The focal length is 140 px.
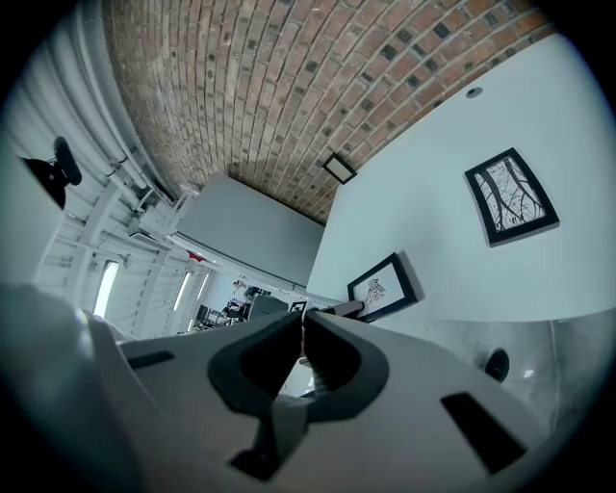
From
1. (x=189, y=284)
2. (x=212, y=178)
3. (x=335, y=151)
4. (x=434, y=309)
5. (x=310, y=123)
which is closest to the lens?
(x=434, y=309)

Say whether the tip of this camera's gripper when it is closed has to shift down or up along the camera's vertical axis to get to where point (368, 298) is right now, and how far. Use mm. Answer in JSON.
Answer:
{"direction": "down", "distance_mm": 73}

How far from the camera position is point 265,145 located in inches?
27.35

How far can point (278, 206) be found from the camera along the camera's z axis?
103.9 cm

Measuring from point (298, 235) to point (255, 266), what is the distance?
0.375m

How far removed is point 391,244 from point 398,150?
366 mm

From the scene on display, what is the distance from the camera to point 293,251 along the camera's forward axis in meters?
1.002

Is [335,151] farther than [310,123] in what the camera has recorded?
Yes

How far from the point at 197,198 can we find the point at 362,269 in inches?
40.27

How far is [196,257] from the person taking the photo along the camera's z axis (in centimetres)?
91.8

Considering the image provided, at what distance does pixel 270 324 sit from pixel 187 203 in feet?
5.971

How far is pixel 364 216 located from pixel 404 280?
0.275 metres

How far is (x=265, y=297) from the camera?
1.500 m

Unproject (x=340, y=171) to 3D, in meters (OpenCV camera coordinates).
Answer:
(0.174, -0.359, 0.686)

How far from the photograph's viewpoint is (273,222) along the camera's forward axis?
99.3 cm

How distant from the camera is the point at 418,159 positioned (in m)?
0.318

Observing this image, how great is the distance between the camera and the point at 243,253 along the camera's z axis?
0.857 metres

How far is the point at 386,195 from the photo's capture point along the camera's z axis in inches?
15.67

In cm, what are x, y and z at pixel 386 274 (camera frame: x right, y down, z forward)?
(17.4, 7.0, 28.8)

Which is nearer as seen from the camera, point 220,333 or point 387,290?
point 220,333

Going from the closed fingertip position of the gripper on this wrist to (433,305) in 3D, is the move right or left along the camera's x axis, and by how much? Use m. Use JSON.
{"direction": "right", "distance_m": 0.212}

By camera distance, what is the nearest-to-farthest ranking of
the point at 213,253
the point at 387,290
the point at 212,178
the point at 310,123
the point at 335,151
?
1. the point at 387,290
2. the point at 310,123
3. the point at 335,151
4. the point at 213,253
5. the point at 212,178

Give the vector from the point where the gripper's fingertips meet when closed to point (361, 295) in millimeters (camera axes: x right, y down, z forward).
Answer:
(139, 72, 216)

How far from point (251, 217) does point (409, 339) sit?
995 millimetres

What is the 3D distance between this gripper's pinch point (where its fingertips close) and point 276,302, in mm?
1589

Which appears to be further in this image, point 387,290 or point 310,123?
point 310,123

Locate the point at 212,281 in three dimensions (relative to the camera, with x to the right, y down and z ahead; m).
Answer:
(-3.136, 1.311, 4.304)
